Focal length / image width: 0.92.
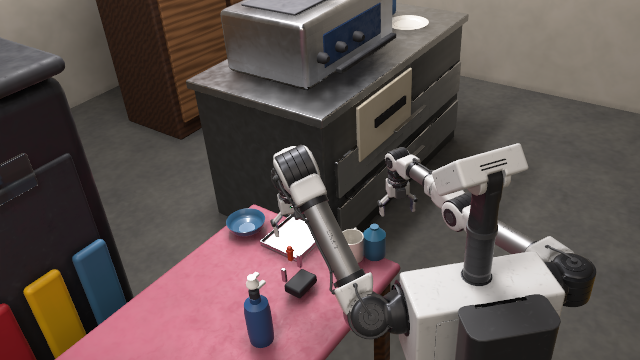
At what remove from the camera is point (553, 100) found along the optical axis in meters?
4.581

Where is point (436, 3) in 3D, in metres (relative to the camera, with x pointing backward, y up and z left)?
(-4.855, 1.456, -0.961)

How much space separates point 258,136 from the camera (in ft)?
9.975

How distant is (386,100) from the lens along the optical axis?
3.093 metres

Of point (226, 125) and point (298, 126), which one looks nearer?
point (298, 126)

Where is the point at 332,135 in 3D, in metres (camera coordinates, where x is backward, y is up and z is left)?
(-2.838, 0.215, -0.060)

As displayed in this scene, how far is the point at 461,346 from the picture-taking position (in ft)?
3.901

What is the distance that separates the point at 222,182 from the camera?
344.9cm

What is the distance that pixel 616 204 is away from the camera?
347.4 centimetres

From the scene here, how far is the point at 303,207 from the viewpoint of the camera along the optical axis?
4.491ft

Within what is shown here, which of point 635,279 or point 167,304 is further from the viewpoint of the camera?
point 635,279

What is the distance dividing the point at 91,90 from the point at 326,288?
3.877 meters

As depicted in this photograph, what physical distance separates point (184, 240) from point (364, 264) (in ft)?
5.470

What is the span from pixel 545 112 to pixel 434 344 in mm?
3573

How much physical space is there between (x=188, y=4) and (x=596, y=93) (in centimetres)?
306.8

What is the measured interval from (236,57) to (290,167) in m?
1.879

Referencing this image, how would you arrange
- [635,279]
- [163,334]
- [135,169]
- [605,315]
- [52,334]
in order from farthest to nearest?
[135,169], [635,279], [605,315], [52,334], [163,334]

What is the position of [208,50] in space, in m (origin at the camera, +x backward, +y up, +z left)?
(-4.318, 0.950, 0.818)

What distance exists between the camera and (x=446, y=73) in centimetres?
366.6

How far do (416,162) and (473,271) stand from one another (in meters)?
0.613

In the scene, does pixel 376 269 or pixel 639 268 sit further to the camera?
pixel 639 268

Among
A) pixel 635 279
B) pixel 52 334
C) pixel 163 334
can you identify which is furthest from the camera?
pixel 635 279

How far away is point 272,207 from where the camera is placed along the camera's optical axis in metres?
3.277
